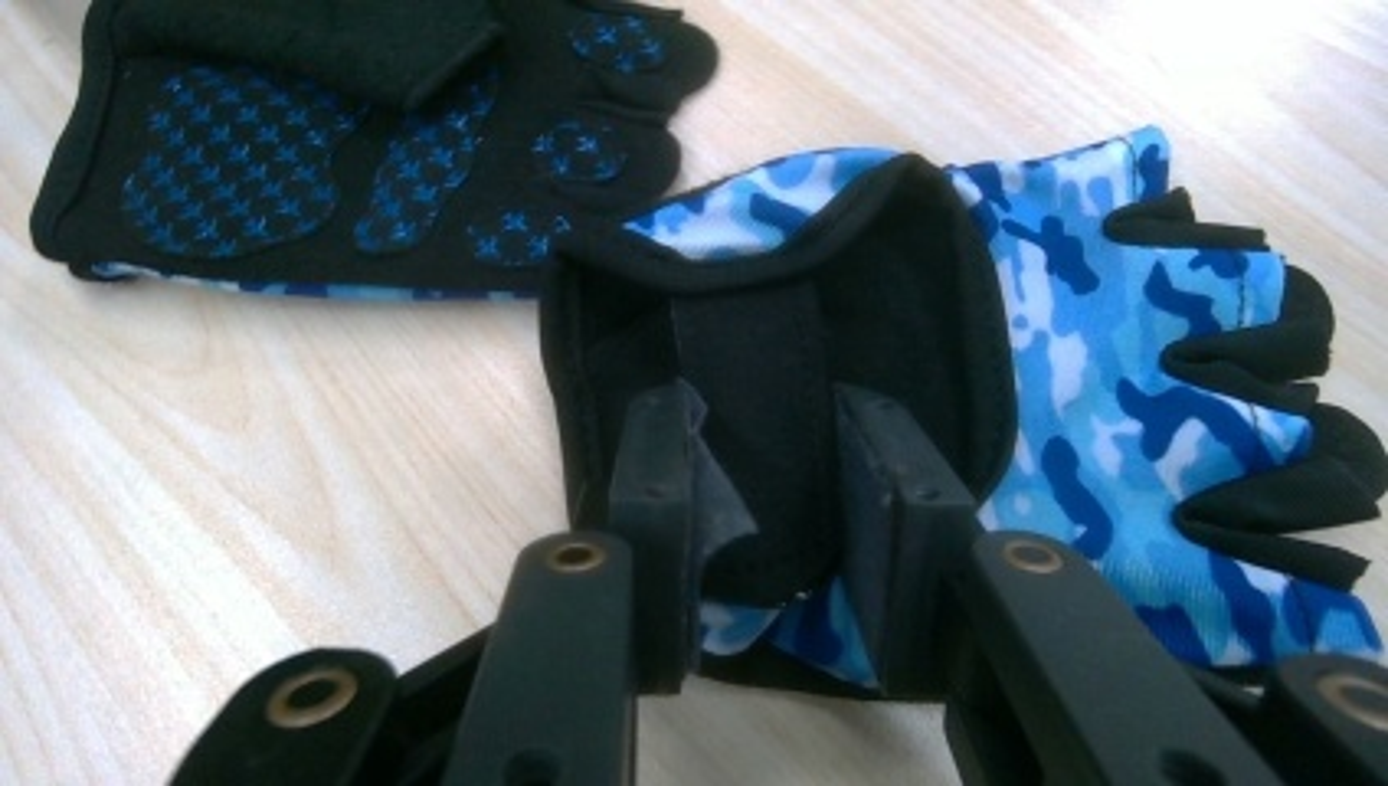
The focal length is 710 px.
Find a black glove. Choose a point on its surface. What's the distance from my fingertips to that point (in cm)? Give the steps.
Where the fingertips would meet: at (748, 447), depth ≈ 11.2 cm
Black glove: at (361, 139), depth ≈ 13.9 cm
Ahead = object depth - fingertip depth = 13.9 - 11.2 = 2.7 cm
Right of the fingertips ≈ -7.4 cm
Down from the fingertips ≈ -5.8 cm
Total distance = sqrt(ahead^2 + right^2 + down^2) = sqrt(2.7^2 + (-7.4)^2 + (-5.8)^2) = 9.8 cm
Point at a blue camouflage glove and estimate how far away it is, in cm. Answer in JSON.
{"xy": [1127, 374], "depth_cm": 9.5}
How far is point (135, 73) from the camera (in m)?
0.145
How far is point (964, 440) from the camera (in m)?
0.097
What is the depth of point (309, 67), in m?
0.137
